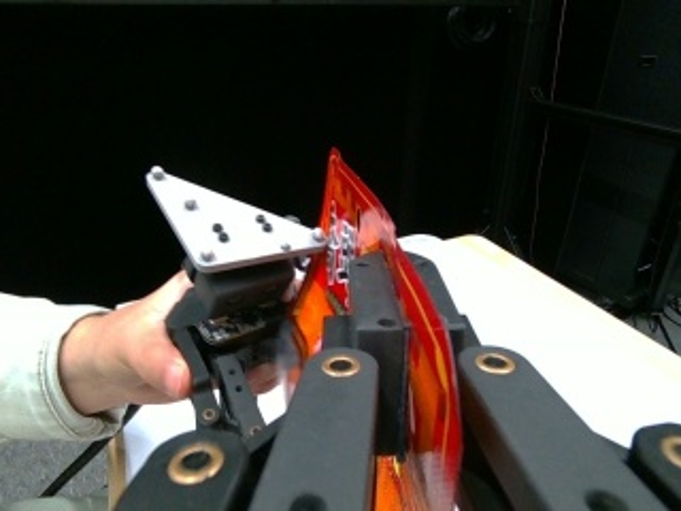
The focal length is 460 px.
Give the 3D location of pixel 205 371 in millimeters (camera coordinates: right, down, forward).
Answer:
(-61, 53, 212)

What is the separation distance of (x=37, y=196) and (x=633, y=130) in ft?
4.906

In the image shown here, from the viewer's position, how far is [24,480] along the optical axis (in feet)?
3.615

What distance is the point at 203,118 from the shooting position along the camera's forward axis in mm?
1155

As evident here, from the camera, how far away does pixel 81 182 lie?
3.557 feet

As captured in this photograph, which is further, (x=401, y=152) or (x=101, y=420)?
(x=401, y=152)

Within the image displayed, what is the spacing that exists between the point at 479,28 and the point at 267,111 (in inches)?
28.87

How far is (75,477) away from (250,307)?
1200mm

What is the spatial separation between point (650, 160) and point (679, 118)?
0.467 ft

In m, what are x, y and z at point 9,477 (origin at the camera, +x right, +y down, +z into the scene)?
(-0.789, 0.531, 1.109)

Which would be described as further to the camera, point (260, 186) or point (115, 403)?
point (260, 186)

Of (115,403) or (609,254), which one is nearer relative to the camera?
(115,403)

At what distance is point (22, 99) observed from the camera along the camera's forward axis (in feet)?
3.183

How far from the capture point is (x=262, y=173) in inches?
50.60

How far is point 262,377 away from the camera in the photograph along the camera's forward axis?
0.242 m

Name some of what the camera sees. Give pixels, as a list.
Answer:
- bag [350, 218]

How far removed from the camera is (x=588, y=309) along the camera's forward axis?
582 mm

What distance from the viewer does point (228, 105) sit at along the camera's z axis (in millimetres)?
1171
